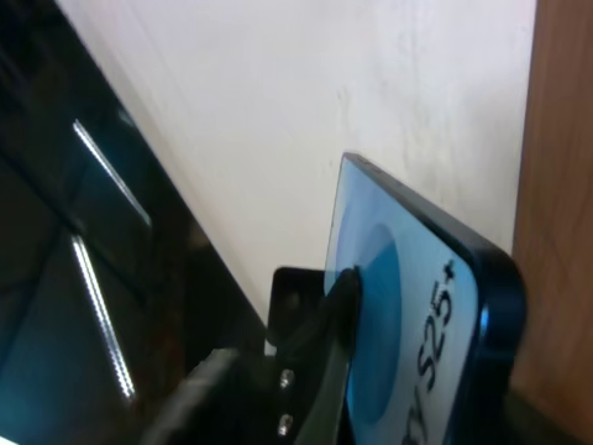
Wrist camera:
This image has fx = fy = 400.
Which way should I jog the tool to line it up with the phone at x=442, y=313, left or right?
right
